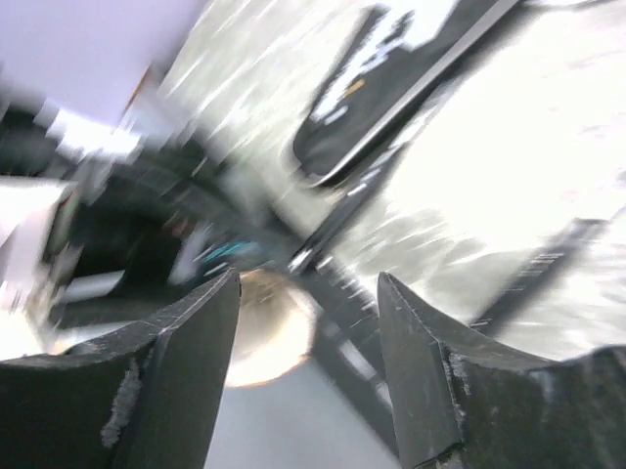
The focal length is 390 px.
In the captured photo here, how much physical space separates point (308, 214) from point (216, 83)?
11.47 inches

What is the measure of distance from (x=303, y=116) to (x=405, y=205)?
0.19 metres

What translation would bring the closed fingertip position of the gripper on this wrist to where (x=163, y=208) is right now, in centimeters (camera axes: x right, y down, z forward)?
(-9.4, -3.4, 9.4)

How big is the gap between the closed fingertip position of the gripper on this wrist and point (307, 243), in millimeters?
364

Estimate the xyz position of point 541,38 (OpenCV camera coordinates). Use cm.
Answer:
(24.0, -21.1, 41.3)

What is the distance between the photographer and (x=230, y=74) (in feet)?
2.06

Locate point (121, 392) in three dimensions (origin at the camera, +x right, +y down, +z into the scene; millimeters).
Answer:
(-33, 27, 64)

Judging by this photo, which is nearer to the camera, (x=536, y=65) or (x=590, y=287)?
(x=590, y=287)

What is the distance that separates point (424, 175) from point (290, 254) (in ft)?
0.70

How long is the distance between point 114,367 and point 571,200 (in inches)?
17.44

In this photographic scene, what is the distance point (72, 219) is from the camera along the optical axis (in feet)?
0.69

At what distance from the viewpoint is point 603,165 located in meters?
0.38

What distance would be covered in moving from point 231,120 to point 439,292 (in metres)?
0.41

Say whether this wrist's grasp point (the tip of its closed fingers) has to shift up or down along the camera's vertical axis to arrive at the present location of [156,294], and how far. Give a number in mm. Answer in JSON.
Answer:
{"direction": "down", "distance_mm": 24}

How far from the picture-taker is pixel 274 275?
200mm

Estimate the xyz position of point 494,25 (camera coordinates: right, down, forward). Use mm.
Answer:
(189, -225, 415)

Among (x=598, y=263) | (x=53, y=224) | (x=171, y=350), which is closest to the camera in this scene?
(x=171, y=350)

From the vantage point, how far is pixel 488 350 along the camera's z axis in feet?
0.24

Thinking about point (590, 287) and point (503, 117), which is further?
point (503, 117)

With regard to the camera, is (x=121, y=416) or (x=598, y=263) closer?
(x=121, y=416)

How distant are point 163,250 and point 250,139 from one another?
35.9 cm

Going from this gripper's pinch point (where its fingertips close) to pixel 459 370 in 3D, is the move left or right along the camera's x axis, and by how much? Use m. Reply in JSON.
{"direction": "right", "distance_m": 0.027}

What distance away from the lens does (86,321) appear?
0.765 ft

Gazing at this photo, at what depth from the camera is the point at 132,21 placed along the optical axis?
2.120 feet

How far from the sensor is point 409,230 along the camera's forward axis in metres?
0.47

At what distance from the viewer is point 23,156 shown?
255mm

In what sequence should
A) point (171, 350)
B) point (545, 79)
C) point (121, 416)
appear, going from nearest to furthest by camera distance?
point (121, 416) → point (171, 350) → point (545, 79)
